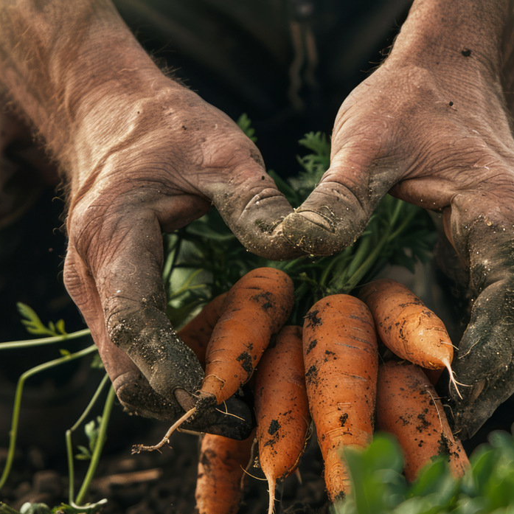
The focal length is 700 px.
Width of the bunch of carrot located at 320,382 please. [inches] 3.9
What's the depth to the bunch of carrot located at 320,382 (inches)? 10.7
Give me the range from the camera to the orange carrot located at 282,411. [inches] 11.0
